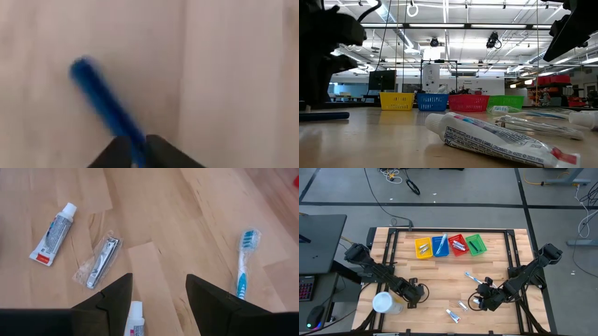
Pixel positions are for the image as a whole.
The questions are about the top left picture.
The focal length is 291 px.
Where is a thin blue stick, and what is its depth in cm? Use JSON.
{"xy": [103, 98], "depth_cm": 12.6}
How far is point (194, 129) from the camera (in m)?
0.134
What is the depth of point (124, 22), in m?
0.130
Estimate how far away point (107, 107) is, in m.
0.126
